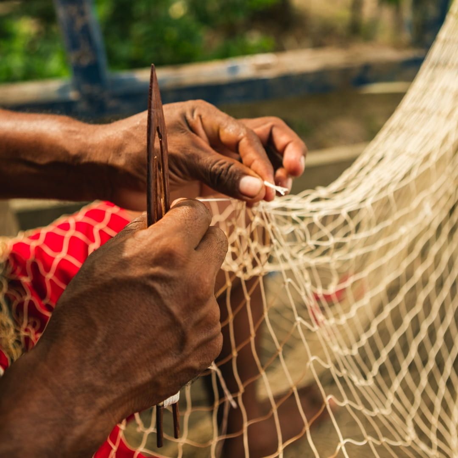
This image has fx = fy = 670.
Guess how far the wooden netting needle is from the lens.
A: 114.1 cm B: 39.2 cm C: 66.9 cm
B
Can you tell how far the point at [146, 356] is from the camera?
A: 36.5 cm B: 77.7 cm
A
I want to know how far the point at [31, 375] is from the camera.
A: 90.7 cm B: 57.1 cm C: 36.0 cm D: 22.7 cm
C
